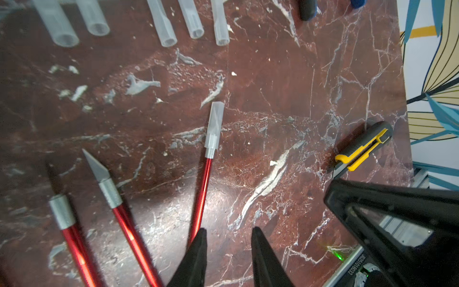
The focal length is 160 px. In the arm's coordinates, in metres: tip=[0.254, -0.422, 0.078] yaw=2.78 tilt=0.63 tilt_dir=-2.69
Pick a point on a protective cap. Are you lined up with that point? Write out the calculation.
Protective cap: pixel (214, 128)
Going straight down, the gripper lands at: (200, 200)
Gap right in the picture: about 0.015 m
Gap up in the picture: about 0.062 m
Picture right, in the arm's axes = (cos(yaw), sin(yaw)) = (cos(2.78), sin(2.78)) = (-0.935, 0.354)
Picture up, in the arm's axes = (-sin(yaw), cos(yaw)) = (-0.354, -0.935)
Move = gap right * picture right + gap up * picture up = 0.015 * (-0.935, 0.354) + 0.062 * (-0.354, -0.935) = (-0.036, -0.053) m
Target = tip + move = (0.254, -0.422) + (-0.036, -0.053) = (0.218, -0.475) m
Distance to move = sqrt((-0.036)^2 + (-0.053)^2) = 0.064 m
Lined up (within 0.02 m)? 0.064 >= 0.02, so no
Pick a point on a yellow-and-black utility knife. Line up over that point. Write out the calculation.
Yellow-and-black utility knife: pixel (375, 138)
Going straight down, the gripper lands at: (200, 200)
Gap right in the picture: about 0.265 m
Gap up in the picture: about 0.053 m
Picture right, in the arm's axes = (cos(yaw), sin(yaw)) = (cos(2.78), sin(2.78)) = (-0.935, 0.354)
Picture up, in the arm's axes = (-sin(yaw), cos(yaw)) = (-0.354, -0.935)
Move = gap right * picture right + gap up * picture up = 0.265 * (-0.935, 0.354) + 0.053 * (-0.354, -0.935) = (-0.267, 0.044) m
Target = tip + move = (0.254, -0.422) + (-0.267, 0.044) = (-0.013, -0.378) m
Distance to move = sqrt((-0.267)^2 + 0.044^2) = 0.271 m
Lined up before the move (within 0.02 m)? 0.271 >= 0.02, so no
